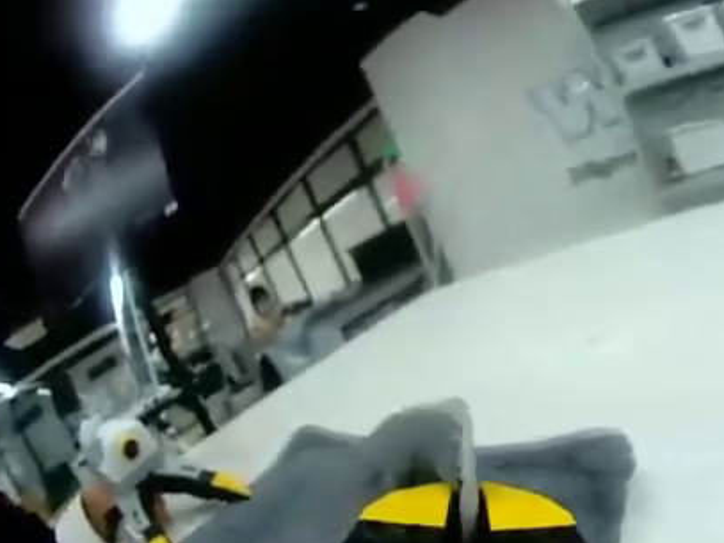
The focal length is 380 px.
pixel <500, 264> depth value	2.71 metres
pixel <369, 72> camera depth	2.98 metres
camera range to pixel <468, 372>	0.39 metres
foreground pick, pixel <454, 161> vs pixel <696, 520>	pixel <696, 520>
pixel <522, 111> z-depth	2.29 metres
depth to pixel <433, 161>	2.83 metres
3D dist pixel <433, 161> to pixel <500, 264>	0.96 metres
